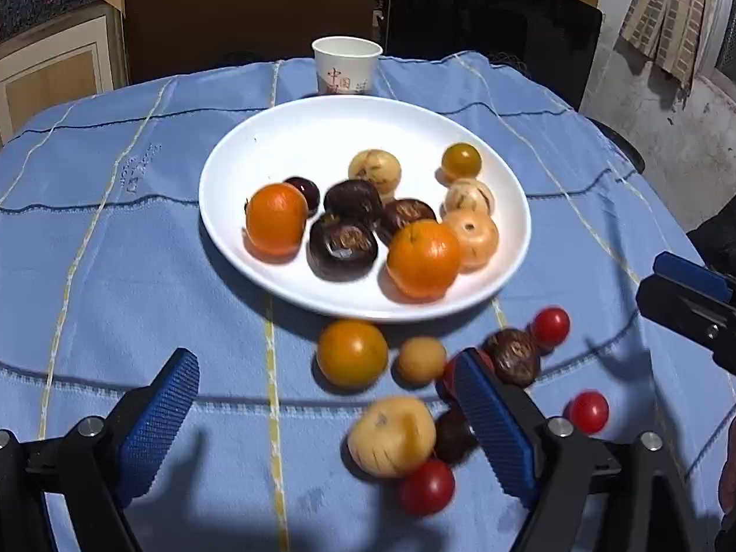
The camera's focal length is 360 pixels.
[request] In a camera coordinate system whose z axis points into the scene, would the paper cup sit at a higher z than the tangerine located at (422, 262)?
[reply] yes
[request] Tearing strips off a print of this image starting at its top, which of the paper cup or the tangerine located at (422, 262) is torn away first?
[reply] the paper cup
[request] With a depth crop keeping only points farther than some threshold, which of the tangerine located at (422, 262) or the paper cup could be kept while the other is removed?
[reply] the paper cup
